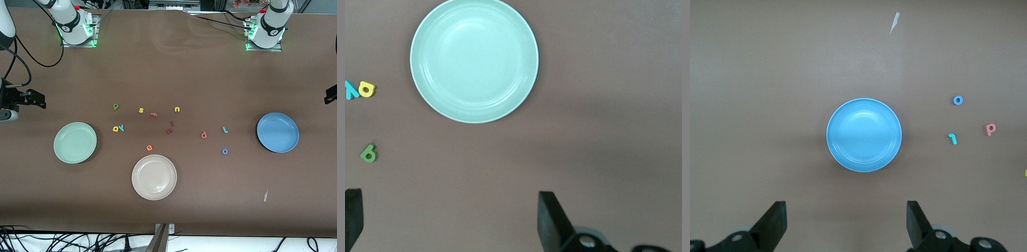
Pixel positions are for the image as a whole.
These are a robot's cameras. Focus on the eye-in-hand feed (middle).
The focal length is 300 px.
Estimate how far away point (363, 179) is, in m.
0.55
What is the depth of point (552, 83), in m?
0.48
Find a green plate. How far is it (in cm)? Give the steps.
Position in the image: (474, 58)
Opposite edges: (410, 59), (539, 59)
Size in the image = 539 - 410 = 129 px
True size ~ 19.9 cm
Distance = focal length * true size / size in the image = 300 * 19.9 / 129 = 46.3 cm
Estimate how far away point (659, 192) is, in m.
0.51
